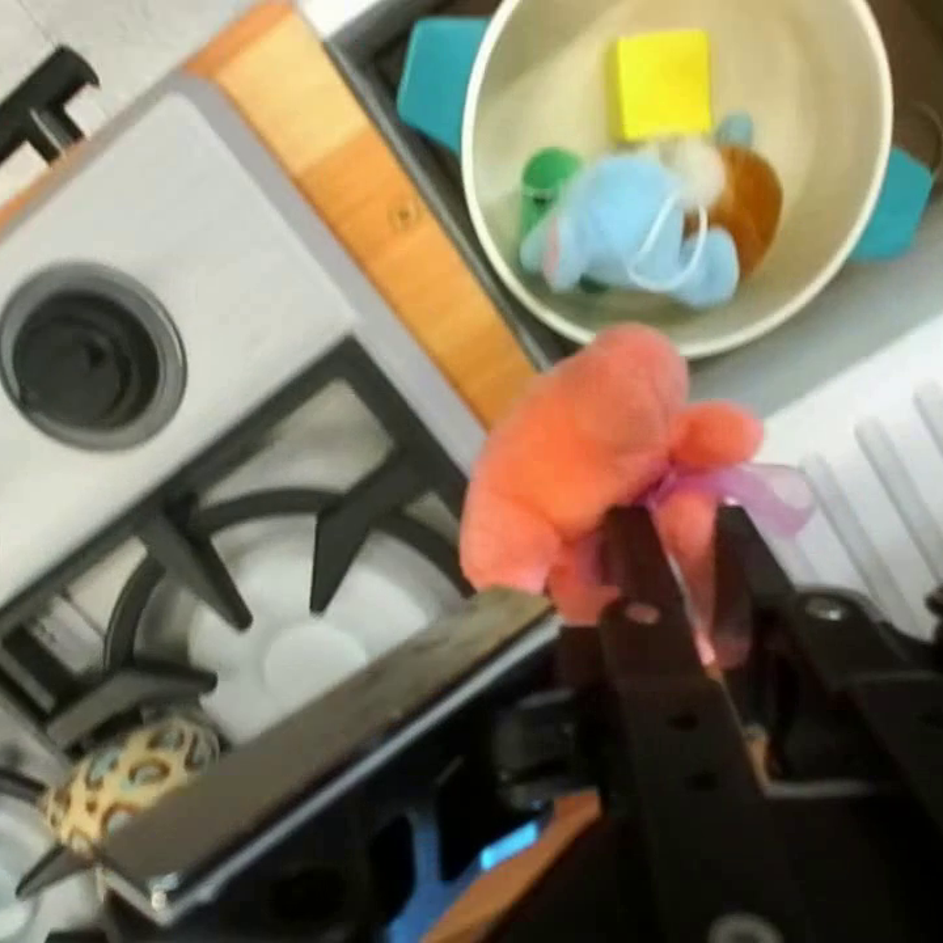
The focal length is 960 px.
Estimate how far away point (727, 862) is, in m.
0.080
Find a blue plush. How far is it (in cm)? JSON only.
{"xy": [631, 216], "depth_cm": 26.6}
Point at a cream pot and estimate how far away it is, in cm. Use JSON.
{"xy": [808, 79], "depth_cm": 30.5}
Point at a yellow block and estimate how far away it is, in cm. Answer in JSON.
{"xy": [664, 84], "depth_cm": 29.7}
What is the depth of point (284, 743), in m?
0.100
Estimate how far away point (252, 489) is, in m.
0.259
